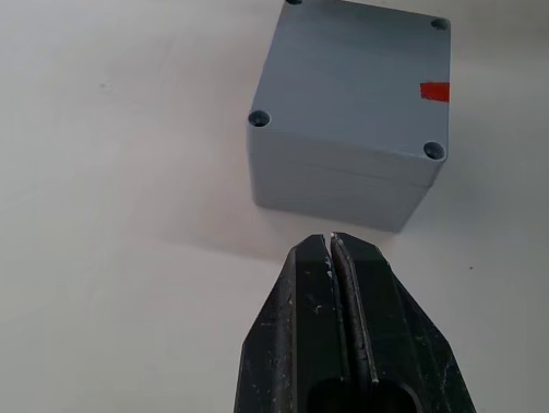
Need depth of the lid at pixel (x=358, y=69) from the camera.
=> Around 16.1 centimeters.
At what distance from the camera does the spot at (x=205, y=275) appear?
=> Around 18.4 centimeters.
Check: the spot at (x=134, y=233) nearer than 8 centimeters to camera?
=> No.
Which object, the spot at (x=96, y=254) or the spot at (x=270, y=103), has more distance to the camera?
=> The spot at (x=96, y=254).
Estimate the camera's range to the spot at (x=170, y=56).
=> Around 24.5 centimeters.
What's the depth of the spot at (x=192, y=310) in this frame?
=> Around 17.7 centimeters.
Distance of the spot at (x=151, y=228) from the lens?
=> Around 19.4 centimeters.
